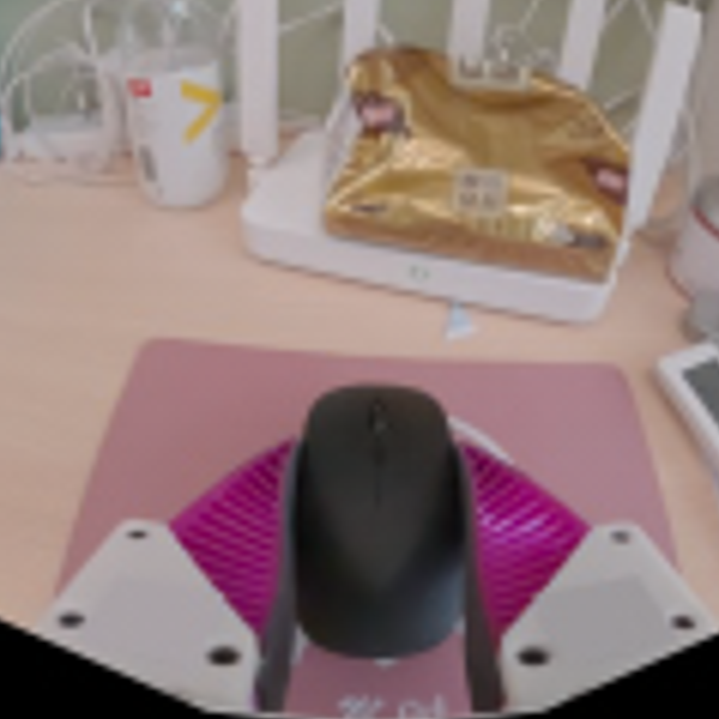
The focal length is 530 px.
Question: how far away is the pinkish rectangular mat at (232, 401) from the camera in this shot
A. 35.4 in
B. 18.6 in
C. 9.8 in
Answer: C

Question: Along the camera's viewing axis, how much farther is pixel (407, 81) than the black mouse at (371, 516)?
A. 4.4 in
B. 1.2 in
C. 2.3 in
Answer: A

Question: At what distance from the camera does the light wooden table at (3, 365) appear?
A. 38.7 in
B. 19.5 in
C. 9.8 in
Answer: C

Question: The shiny golden packet at (480, 148) — depth?
A. 9.8 in
B. 4.6 in
C. 20.9 in
Answer: A

Question: please estimate depth for pixel (510, 256)
A. 6.1 in
B. 10.4 in
Answer: B

Question: What's the range from the camera to pixel (141, 99)?
A. 10.9 in
B. 7.4 in
Answer: A

